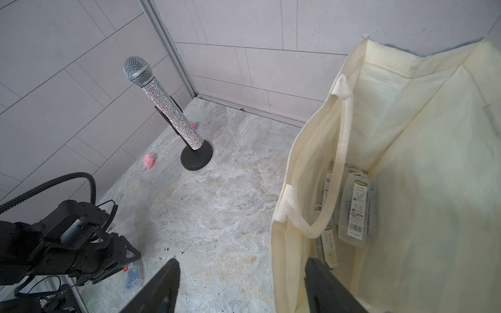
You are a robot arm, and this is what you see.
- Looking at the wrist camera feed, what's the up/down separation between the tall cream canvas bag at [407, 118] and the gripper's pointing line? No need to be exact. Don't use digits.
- up: three centimetres
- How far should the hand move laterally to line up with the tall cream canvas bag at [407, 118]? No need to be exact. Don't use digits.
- right: twenty-five centimetres
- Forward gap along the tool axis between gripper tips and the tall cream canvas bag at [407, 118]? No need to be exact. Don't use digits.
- twenty-one centimetres
